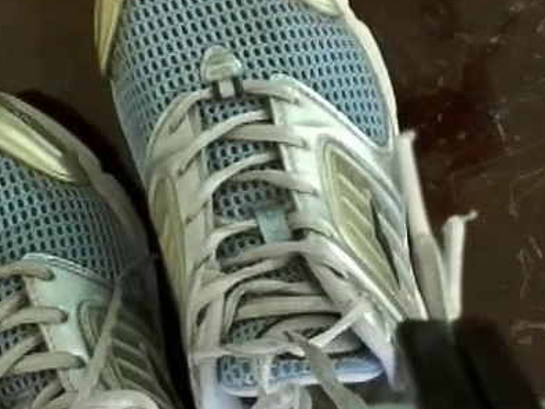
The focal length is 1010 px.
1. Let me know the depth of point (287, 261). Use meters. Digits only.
0.323
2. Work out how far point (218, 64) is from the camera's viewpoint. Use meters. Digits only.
0.348
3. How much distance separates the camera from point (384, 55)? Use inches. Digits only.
16.4
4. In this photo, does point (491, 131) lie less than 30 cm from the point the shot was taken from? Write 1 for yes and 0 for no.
0
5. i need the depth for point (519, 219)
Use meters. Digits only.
0.417
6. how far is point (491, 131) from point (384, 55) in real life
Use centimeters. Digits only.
5.4
